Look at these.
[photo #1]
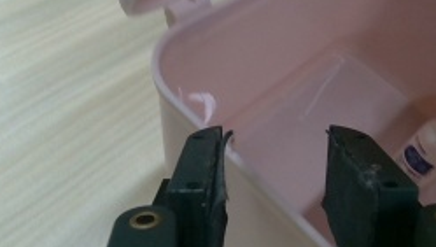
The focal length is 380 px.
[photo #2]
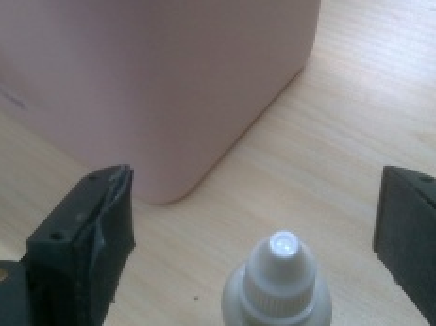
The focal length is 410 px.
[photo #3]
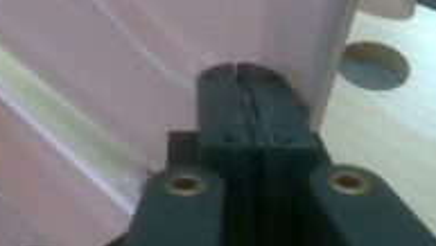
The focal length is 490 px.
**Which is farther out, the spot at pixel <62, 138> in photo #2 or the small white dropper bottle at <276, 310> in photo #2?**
The spot at pixel <62, 138> in photo #2

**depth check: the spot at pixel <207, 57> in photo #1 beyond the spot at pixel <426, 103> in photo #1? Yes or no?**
No

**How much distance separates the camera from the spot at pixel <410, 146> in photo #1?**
24.9 cm

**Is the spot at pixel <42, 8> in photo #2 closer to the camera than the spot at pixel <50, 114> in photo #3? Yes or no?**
Yes

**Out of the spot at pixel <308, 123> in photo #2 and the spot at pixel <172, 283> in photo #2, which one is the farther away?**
The spot at pixel <308, 123> in photo #2

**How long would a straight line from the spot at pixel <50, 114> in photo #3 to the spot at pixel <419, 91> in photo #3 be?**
24.6 cm

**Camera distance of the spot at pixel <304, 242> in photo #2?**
18.1 cm

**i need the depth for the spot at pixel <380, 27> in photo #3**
37.1 cm

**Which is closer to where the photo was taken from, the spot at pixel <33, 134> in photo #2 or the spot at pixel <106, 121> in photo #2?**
The spot at pixel <106, 121> in photo #2

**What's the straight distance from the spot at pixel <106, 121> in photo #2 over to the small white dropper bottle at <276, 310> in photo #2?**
9.8 cm

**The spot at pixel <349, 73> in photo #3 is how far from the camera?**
34.6 cm

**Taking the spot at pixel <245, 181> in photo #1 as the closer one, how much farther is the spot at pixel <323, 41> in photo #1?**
18.0 cm

